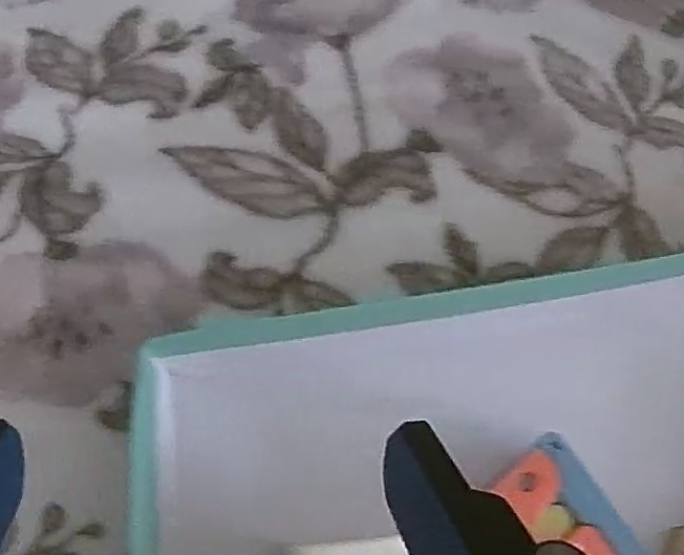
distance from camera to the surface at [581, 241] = 21.8 cm
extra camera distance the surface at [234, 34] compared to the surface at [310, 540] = 7.0 cm
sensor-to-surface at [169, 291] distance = 20.1 cm
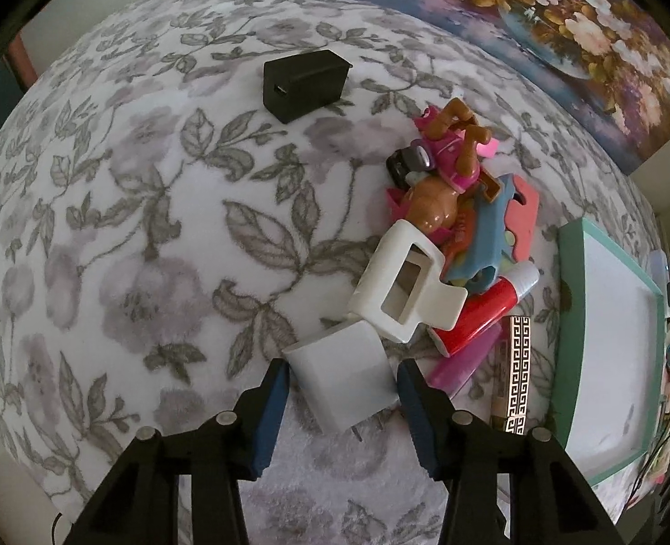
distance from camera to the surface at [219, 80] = 17.3 cm
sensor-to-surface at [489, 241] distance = 12.5 cm
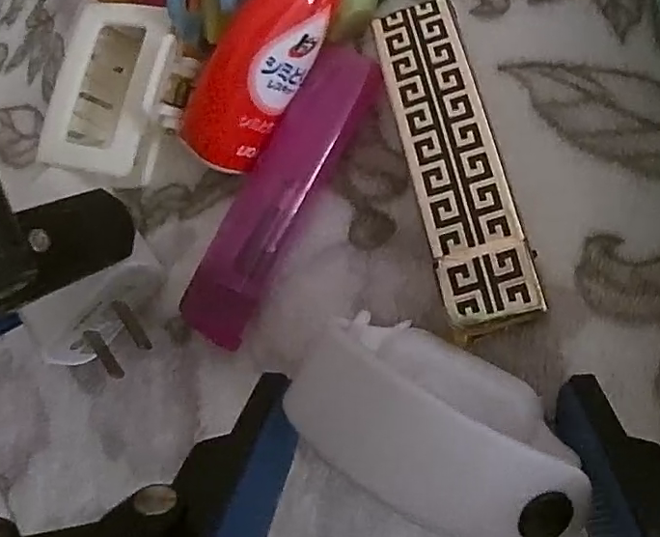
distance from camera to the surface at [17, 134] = 20.7 cm
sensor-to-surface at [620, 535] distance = 7.2 cm
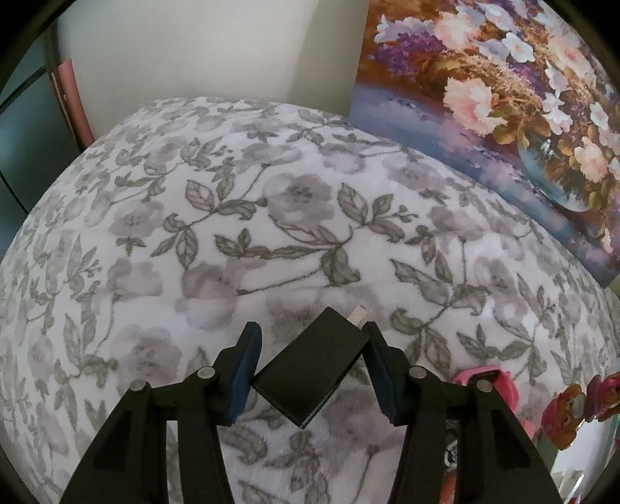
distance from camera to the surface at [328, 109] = 33.7 cm
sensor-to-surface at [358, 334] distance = 10.1 cm
